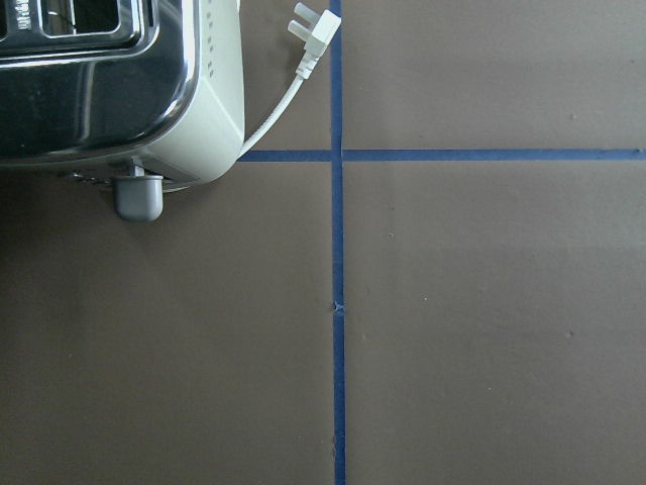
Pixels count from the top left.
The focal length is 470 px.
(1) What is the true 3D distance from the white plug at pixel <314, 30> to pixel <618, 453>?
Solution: approx. 0.452 m
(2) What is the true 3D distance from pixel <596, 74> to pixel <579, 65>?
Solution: approx. 0.016 m
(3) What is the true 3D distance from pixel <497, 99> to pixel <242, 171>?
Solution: approx. 0.230 m
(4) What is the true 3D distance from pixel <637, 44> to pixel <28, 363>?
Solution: approx. 0.603 m
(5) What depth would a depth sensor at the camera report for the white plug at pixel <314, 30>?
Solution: approx. 0.372 m
